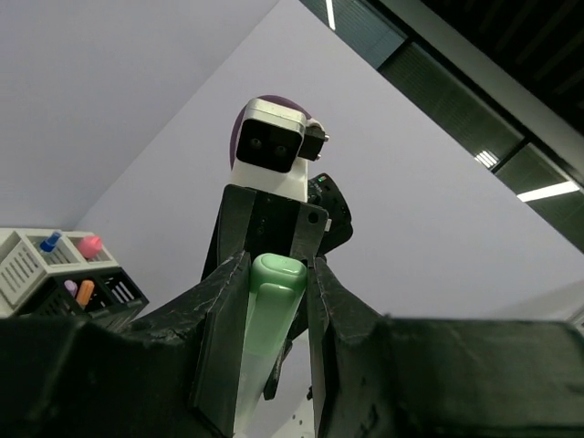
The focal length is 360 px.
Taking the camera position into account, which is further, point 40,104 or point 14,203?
point 14,203

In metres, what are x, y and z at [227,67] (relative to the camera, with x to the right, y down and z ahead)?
(-0.167, -0.401, 0.926)

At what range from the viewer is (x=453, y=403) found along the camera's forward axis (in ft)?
0.097

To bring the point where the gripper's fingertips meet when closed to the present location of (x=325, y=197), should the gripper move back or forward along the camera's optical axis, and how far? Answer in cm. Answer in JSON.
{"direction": "forward", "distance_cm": 18.0}

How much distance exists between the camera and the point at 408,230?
0.819 metres

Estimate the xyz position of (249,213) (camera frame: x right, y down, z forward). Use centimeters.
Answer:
(-2.8, -0.6, 23.4)

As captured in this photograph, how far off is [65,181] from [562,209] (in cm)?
257.9

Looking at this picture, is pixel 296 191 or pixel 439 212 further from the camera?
pixel 439 212

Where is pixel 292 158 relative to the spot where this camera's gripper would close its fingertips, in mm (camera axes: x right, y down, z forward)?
(6, -61, 101)

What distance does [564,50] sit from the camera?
1938 mm

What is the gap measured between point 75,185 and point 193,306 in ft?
3.131

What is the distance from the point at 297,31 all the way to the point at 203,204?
498mm

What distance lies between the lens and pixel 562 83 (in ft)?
6.909

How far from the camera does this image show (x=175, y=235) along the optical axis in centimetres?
94.1

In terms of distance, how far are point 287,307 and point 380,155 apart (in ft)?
2.469

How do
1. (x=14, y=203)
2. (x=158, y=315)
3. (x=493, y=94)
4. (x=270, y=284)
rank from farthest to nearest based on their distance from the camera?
1. (x=493, y=94)
2. (x=14, y=203)
3. (x=270, y=284)
4. (x=158, y=315)

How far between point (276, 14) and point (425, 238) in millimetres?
666

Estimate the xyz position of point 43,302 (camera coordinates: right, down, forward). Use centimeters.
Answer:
(-44.6, 14.4, 63.6)

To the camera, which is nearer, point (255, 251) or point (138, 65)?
point (255, 251)

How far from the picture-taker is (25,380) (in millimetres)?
31

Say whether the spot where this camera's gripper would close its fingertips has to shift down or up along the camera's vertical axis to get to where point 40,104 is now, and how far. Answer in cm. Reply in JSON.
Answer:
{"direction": "up", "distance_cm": 23.5}

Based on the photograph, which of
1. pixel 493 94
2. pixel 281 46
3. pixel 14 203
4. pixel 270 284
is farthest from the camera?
pixel 493 94

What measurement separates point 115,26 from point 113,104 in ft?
0.593

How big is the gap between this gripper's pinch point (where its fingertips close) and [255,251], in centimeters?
9.4

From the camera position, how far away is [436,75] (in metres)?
2.352

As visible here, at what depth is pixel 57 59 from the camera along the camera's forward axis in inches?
24.27

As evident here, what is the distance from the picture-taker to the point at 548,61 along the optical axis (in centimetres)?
205.9
